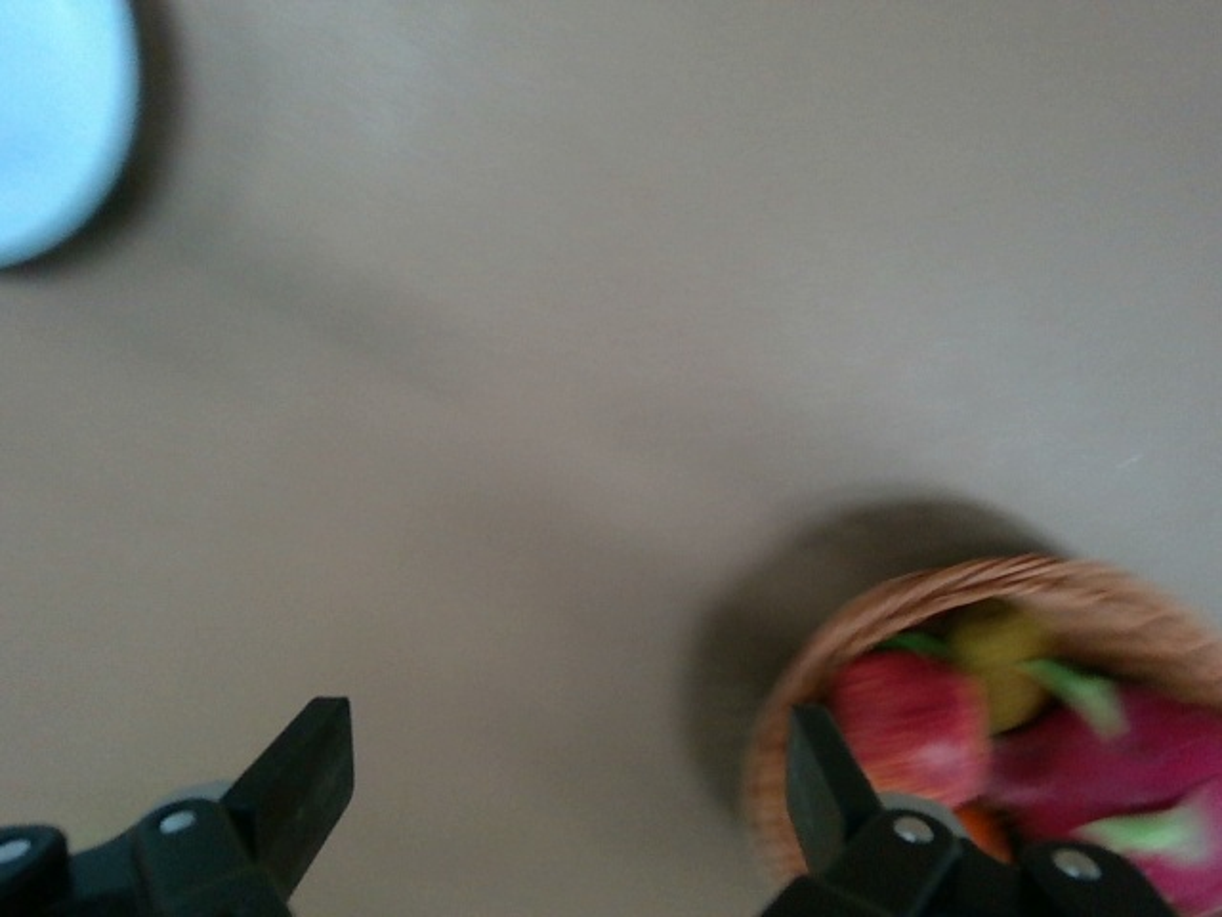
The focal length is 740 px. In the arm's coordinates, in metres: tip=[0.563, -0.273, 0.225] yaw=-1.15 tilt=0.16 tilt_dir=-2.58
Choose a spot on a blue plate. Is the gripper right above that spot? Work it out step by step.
Blue plate: pixel (48, 113)
Going straight down, the gripper lands at: (587, 475)
Gap right in the picture ≈ -0.241 m
Gap up in the picture ≈ 0.178 m
Picture right, in the arm's axes = (cos(yaw), sin(yaw)) = (cos(-1.15), sin(-1.15)) = (0.408, -0.913)
Picture up, in the arm's axes = (-sin(yaw), cos(yaw)) = (0.913, 0.408)
Move = gap right × picture right + gap up × picture up = -0.241 × (0.408, -0.913) + 0.178 × (0.913, 0.408) = (0.064, 0.293) m
Target = tip + move = (0.563, -0.273) + (0.064, 0.293) = (0.627, 0.020) m
Distance to move = √(0.064² + 0.293²) = 0.300 m
Lined up (within 0.02 m)? 0.300 ≥ 0.02, so no
